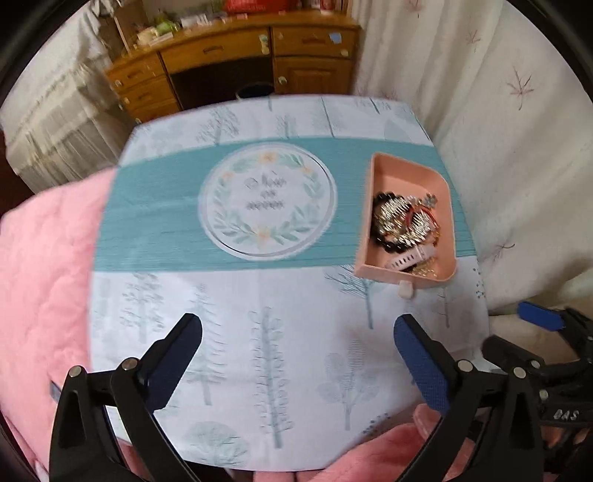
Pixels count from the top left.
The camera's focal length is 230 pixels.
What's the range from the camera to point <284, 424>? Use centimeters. about 22.7 cm
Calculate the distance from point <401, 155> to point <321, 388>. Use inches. about 15.6 in
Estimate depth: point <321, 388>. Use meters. about 0.243 m
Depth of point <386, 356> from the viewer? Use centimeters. about 25.3 cm
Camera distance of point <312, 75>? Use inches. about 31.1 in
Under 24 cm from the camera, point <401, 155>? nope
